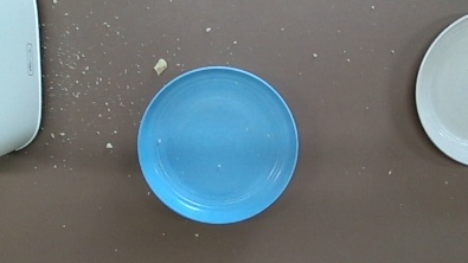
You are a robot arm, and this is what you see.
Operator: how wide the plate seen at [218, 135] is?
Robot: Roughly 19.8 centimetres.
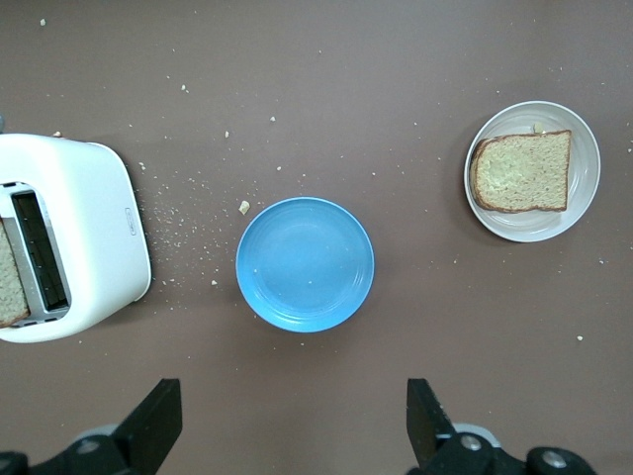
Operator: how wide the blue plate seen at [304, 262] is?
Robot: Roughly 19.7 centimetres.
